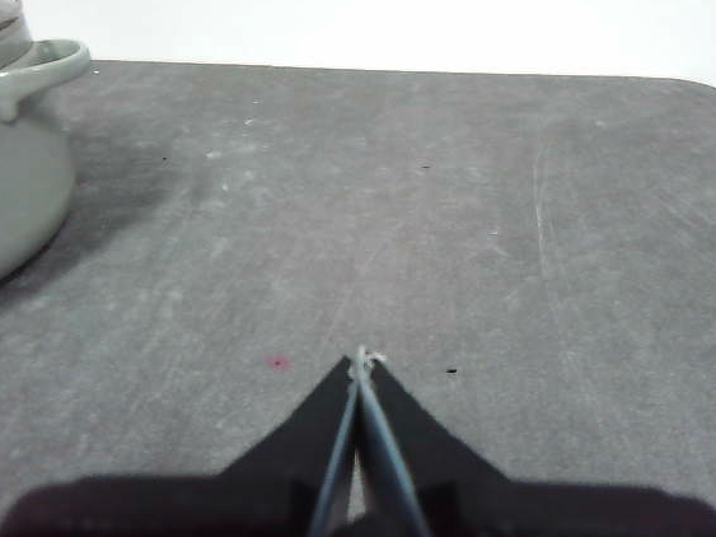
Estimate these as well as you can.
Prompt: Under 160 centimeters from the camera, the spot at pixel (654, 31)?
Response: yes

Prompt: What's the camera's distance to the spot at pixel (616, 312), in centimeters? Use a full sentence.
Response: Looking through the camera, the spot at pixel (616, 312) is about 33.8 centimeters away.

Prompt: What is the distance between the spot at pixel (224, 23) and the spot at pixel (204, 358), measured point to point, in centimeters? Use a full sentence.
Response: distance from the spot at pixel (224, 23) to the spot at pixel (204, 358) is roughly 53.0 centimeters

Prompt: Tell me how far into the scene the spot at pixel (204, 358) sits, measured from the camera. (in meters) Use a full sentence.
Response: The estimated depth of the spot at pixel (204, 358) from the camera is 0.301 meters.

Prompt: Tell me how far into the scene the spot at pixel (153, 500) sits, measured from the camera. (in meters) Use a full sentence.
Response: From where the picture was taken, the spot at pixel (153, 500) is about 0.055 meters away.

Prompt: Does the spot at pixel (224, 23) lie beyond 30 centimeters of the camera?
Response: yes

